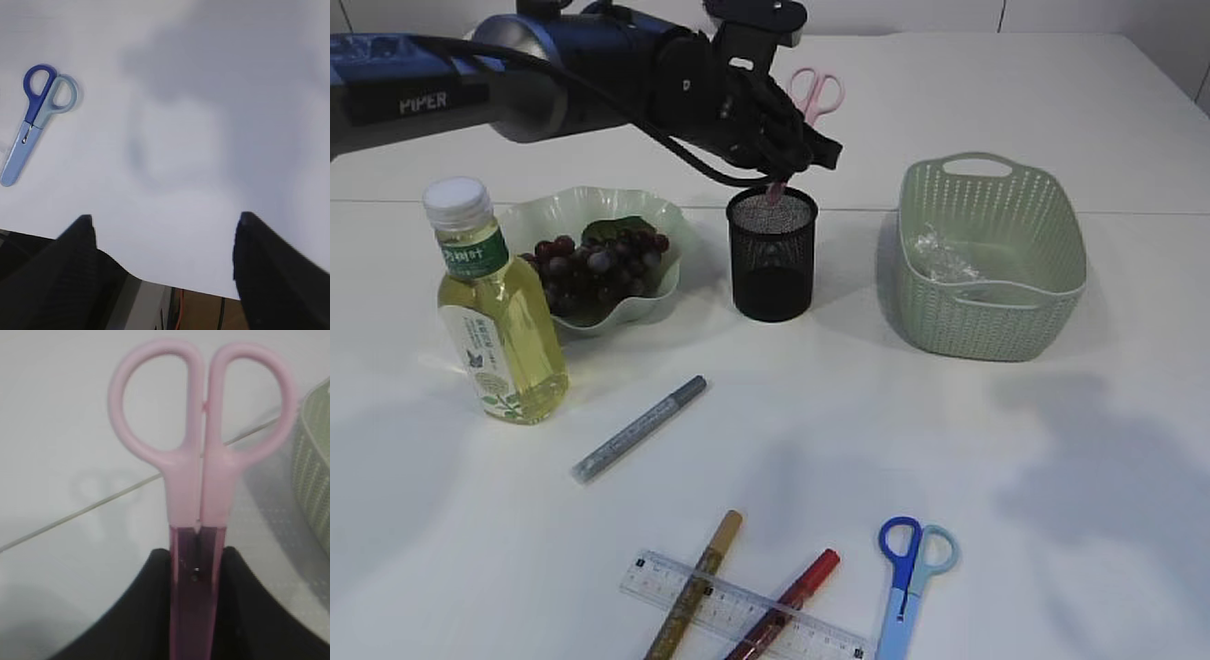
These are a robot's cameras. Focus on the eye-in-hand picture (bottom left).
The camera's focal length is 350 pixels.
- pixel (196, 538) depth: 10.7 cm
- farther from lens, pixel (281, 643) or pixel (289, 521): pixel (289, 521)
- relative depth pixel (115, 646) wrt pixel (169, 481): -3.4 cm
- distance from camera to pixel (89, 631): 7.6 cm
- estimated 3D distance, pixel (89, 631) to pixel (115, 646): 0.9 cm
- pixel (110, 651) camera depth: 6.8 cm
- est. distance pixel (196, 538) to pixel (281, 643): 4.4 cm
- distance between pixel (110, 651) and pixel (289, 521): 24.5 cm
